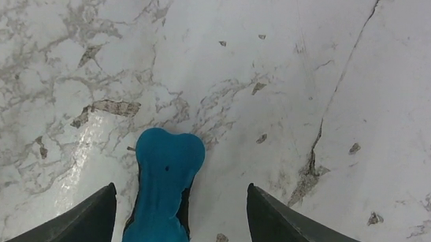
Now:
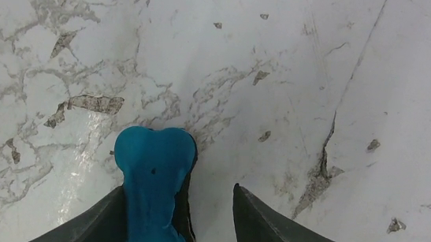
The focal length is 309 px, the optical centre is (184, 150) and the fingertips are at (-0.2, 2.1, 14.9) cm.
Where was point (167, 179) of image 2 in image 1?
[178, 176]
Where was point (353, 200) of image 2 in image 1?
[338, 196]
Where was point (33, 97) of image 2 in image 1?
[61, 100]
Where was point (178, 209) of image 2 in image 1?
[183, 203]
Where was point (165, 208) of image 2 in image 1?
[173, 201]
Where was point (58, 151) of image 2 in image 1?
[81, 148]
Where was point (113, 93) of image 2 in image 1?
[131, 99]
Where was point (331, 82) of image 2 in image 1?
[318, 93]
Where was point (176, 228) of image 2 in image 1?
[180, 219]
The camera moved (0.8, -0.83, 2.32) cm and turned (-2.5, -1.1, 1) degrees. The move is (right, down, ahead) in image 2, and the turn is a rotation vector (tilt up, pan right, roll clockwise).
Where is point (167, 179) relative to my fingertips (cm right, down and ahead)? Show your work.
Same point in image 1: (178, 176)
Lens distortion: small
With the camera's turn undone = (178, 176) rotated by (2.5, 1.1, -1) degrees = (184, 163)
Shift in x = 184 - 167 = 17 px
Pixels from centre = 184 - 184 = 0 px
Depth = (focal length * move right - pixels from centre * move ahead) / shift = (309 * 0.8 - 0 * 2.32) / 17 = (247.2 - 0) / 17 = 247.2 / 17 = 14.5 cm
Right of the camera = (x - centre x) * depth / focal length = (167 - 184) * 14.5 / 309 = -0.8 cm
Down from the camera = (y - centre y) * depth / focal length = (179 - 150) * 14.5 / 309 = 1.4 cm
From the fingertips = (right, down, depth) - fingertips = (-0.8, 1.4, 14.5) - (-0.2, 2.1, 14.9) = (-0.6, -0.7, -0.4) cm
Between the fingers? yes
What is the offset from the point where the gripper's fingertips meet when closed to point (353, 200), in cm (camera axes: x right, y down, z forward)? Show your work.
Same point in image 1: (338, 196)
Lens distortion: small
With the camera's turn undone = (338, 196) rotated by (2.5, 1.1, -1) degrees = (345, 180)
Shift in y = 180 - 200 = -20 px
Pixels from centre = 180 - 150 = 30 px
Depth = (focal length * move down - pixels from centre * move ahead) / shift = (309 * (-0.83) - 30 * 2.32) / (-20) = (-256.47 - 69.6) / (-20) = -326.07 / (-20) = 16.3 cm
Right of the camera = (x - centre x) * depth / focal length = (353 - 184) * 16.3 / 309 = 8.9 cm
Down from the camera = (y - centre y) * depth / focal length = (200 - 150) * 16.3 / 309 = 2.6 cm
From the fingertips = (right, down, depth) - fingertips = (8.9, 2.6, 16.3) - (-0.2, 2.1, 14.9) = (9.1, 0.5, 1.4) cm
Between the fingers? no
